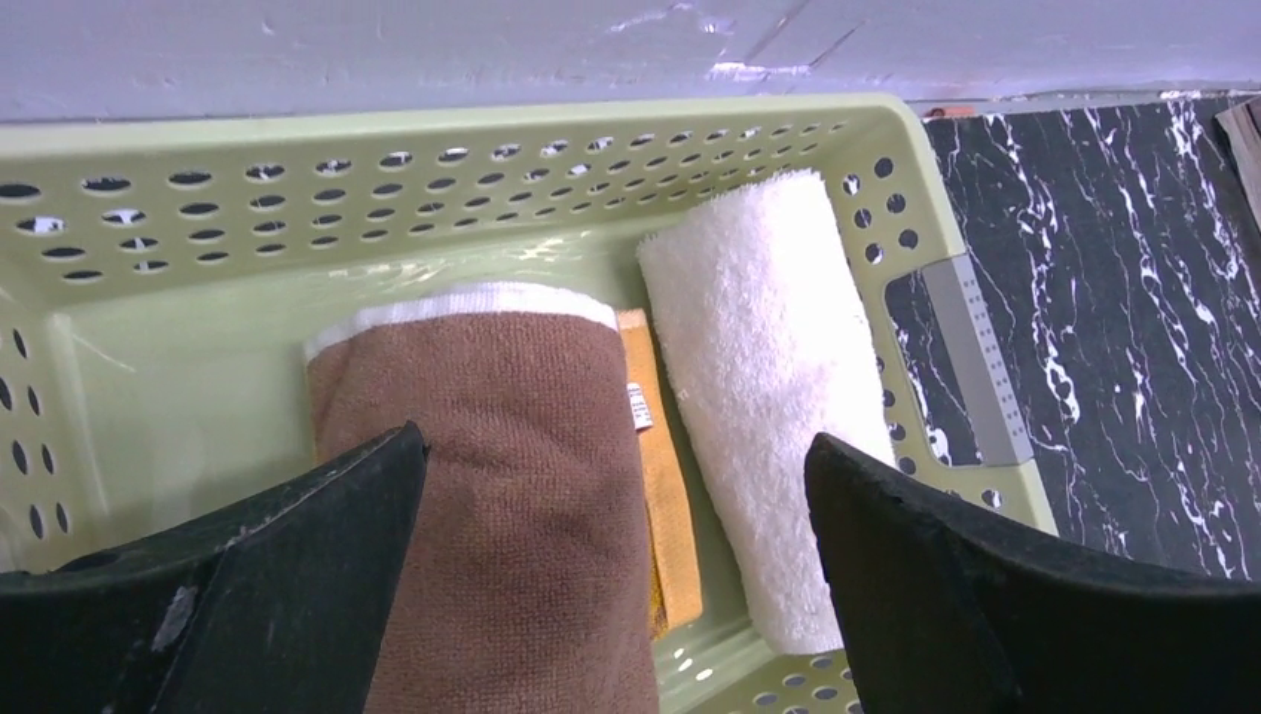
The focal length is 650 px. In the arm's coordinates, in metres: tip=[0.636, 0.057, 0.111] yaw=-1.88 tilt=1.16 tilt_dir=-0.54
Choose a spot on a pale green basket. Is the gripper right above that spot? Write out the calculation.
Pale green basket: at (202, 237)
Where the gripper would land: (574, 451)
Gap right in the picture ≈ -0.093 m
Gap up in the picture ≈ 0.053 m
Picture right, in the arm's axes = (cos(yaw), sin(yaw)) = (cos(-1.88), sin(-1.88)) = (-0.304, -0.953)
Picture up, in the arm's axes = (-sin(yaw), cos(yaw)) = (0.953, -0.304)
Move = gap right × picture right + gap up × picture up = -0.093 × (-0.304, -0.953) + 0.053 × (0.953, -0.304) = (0.079, 0.073) m
New position = tip + move = (0.636, 0.057) + (0.079, 0.073) = (0.715, 0.130) m
Length of the move = √(0.079² + 0.073²) = 0.108 m
Lined up (within 0.02 m)? 0.108 ≥ 0.02, so no
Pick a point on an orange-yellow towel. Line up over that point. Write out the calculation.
Orange-yellow towel: at (675, 571)
Where the gripper would land: (574, 451)
Gap right in the picture ≈ 0.060 m
Gap up in the picture ≈ -0.036 m
Picture right, in the arm's axes = (cos(yaw), sin(yaw)) = (cos(-1.88), sin(-1.88)) = (-0.304, -0.953)
Picture up, in the arm's axes = (-sin(yaw), cos(yaw)) = (0.953, -0.304)
Move = gap right × picture right + gap up × picture up = 0.060 × (-0.304, -0.953) + (-0.036) × (0.953, -0.304) = (-0.053, -0.046) m
New position = tip + move = (0.636, 0.057) + (-0.053, -0.046) = (0.583, 0.011) m
Length of the move = √((-0.053)² + (-0.046)²) = 0.070 m
Already lined up (within 0.02 m)? 0.070 ≥ 0.02, so no
